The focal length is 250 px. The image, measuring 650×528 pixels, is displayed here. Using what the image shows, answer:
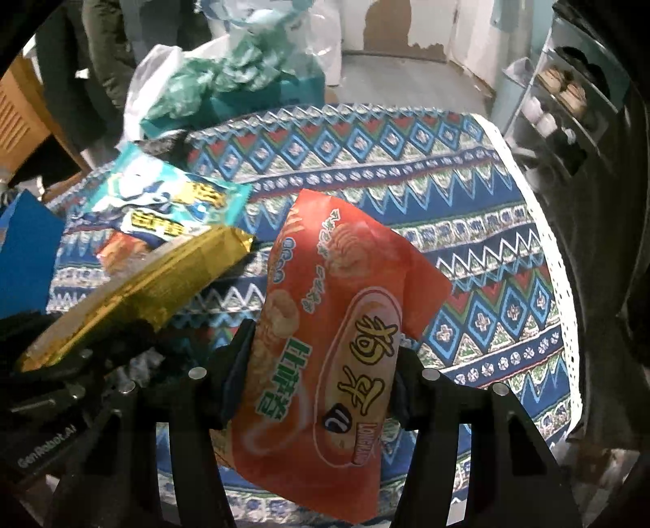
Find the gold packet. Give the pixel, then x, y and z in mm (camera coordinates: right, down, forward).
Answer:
[154, 284], at (-94, 13, 126)

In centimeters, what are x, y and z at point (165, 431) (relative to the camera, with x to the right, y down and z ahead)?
(-12.3, 13.9, 14.4)

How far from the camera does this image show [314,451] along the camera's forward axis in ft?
0.242

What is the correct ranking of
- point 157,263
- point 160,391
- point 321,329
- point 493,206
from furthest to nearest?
point 493,206, point 157,263, point 321,329, point 160,391

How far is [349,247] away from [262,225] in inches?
5.59

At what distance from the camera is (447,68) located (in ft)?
3.449

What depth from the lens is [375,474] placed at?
73 mm

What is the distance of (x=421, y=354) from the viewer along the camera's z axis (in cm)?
17.3

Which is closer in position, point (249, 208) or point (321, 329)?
point (321, 329)

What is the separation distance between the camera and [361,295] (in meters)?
0.096

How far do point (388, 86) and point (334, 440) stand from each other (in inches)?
51.33

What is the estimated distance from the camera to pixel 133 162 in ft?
0.633

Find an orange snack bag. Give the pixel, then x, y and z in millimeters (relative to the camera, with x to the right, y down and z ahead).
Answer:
(325,345), at (4, 32, 92)

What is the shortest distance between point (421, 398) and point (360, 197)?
0.195 metres

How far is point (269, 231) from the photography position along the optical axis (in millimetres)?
226

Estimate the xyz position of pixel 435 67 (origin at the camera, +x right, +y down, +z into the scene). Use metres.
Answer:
(0.738, -1.197, 1.050)

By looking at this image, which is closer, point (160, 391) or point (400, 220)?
point (160, 391)

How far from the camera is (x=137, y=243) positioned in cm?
18.5

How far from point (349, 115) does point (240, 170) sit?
14.0 centimetres
